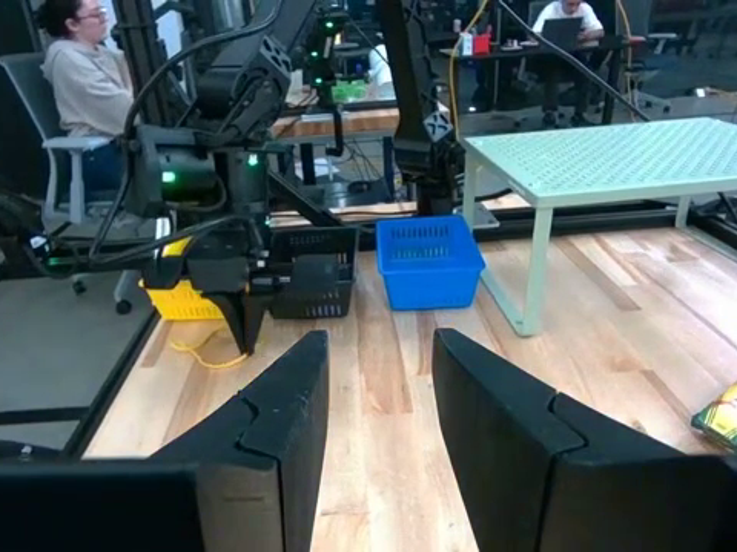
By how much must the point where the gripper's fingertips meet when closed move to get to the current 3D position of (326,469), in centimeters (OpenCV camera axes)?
(-3.7, 12.9, 26.7)

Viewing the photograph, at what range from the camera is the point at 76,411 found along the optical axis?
5.568 ft

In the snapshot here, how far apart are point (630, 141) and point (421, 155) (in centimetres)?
24.0

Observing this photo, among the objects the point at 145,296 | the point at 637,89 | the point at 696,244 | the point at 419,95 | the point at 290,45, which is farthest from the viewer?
the point at 637,89

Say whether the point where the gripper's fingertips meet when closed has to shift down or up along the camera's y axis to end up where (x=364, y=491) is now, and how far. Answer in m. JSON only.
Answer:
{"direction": "down", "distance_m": 0.137}

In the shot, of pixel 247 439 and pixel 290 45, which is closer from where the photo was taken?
pixel 247 439

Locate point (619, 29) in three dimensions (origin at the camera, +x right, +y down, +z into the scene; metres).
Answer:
(1.928, -1.896, 3.884)

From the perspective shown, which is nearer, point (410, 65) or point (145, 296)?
point (410, 65)

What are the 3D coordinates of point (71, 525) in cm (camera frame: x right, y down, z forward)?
(-2.1, 1.7, 3.3)

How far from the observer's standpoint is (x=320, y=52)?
1.602 m

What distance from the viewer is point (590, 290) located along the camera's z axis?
0.585 metres

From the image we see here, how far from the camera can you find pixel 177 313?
0.562 m

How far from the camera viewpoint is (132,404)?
45.2cm

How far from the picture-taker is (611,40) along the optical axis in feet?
12.425

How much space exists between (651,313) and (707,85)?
16.029 ft

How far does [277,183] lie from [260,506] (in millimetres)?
638

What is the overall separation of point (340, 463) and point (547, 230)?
0.875 ft

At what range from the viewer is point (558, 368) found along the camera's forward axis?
0.467 meters

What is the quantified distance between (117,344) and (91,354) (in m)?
0.106

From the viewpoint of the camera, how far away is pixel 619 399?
1.404 feet

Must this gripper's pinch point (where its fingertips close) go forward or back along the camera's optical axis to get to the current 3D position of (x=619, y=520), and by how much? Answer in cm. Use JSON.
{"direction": "back", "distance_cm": 6.0}

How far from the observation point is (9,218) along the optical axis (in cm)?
66.3

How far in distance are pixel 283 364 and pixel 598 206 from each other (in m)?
0.779

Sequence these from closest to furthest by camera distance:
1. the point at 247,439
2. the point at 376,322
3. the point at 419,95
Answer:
1. the point at 247,439
2. the point at 376,322
3. the point at 419,95

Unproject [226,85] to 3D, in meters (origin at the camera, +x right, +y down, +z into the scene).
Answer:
(-0.122, -0.164, 0.421)

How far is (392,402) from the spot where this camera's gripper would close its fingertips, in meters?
0.342

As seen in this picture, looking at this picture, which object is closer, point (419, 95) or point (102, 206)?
point (419, 95)
